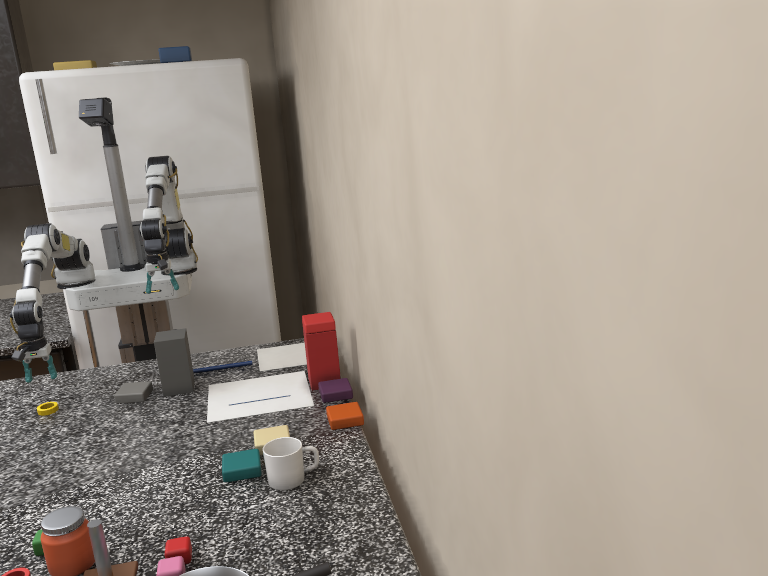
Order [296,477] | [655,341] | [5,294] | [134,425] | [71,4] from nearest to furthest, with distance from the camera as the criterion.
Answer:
[655,341] → [296,477] → [134,425] → [71,4] → [5,294]

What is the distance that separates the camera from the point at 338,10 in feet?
5.49

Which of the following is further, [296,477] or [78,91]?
[78,91]

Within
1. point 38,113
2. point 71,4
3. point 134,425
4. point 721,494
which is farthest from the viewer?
point 71,4

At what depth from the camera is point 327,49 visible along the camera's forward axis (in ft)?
6.30

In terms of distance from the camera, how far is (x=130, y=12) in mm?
3577

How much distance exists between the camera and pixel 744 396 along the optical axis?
17.07 inches

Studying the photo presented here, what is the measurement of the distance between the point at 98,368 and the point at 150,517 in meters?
1.01

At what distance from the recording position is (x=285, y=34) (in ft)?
10.00

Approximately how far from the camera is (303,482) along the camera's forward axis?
1.65 meters

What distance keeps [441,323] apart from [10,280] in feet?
11.16

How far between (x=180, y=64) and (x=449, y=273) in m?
2.13

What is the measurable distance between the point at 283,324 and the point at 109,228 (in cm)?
164.5

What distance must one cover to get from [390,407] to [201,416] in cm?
63.9

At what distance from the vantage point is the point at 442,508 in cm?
127.4

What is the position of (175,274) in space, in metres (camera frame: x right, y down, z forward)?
(-0.747, -0.048, 2.547)

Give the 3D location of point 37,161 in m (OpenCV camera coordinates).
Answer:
(-1.347, -0.492, 2.762)

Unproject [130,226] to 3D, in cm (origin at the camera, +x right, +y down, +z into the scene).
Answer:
(-93.7, -22.7, 262.7)

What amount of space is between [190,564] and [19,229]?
2.93m

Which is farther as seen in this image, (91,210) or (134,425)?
(91,210)

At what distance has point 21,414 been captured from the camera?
2.11 meters

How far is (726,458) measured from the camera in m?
0.46

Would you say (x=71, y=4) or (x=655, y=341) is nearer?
(x=655, y=341)
